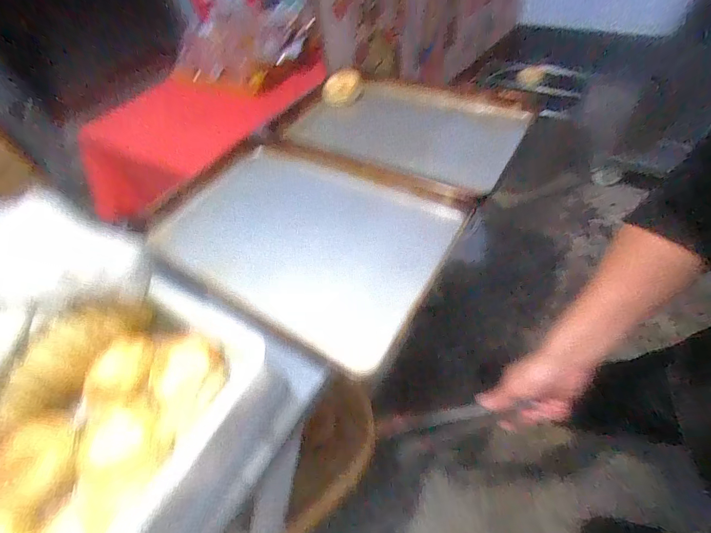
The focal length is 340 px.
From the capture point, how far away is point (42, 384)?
1.522 ft

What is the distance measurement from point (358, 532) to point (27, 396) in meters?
0.96

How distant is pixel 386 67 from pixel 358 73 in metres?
0.15

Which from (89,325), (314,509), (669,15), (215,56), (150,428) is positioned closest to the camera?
(150,428)

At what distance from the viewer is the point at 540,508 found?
40.72 inches

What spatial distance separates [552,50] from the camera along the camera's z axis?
1.32m

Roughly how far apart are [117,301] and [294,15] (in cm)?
121.2

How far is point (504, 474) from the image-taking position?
1099mm

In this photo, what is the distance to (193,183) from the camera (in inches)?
30.95

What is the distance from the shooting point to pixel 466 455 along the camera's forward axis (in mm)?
1141

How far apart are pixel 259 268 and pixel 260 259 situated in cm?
2.6

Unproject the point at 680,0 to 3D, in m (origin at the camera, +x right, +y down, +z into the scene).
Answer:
(0.831, -0.680, 0.867)

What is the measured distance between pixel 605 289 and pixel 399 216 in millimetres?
401

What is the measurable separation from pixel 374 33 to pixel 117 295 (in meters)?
1.03

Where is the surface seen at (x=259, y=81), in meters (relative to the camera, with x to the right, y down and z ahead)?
(-0.365, -0.701, 1.288)

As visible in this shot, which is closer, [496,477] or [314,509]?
[314,509]

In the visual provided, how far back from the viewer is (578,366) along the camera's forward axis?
0.45m

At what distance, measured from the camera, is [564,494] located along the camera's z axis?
1.05 metres

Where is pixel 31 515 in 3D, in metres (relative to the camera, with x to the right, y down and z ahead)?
(-0.388, 0.299, 0.407)

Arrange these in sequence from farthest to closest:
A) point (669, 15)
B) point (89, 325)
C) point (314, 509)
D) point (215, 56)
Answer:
point (215, 56) → point (669, 15) → point (314, 509) → point (89, 325)

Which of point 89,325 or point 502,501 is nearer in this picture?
point 89,325

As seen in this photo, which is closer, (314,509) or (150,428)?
(150,428)

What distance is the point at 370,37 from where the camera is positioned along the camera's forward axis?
1.07 m
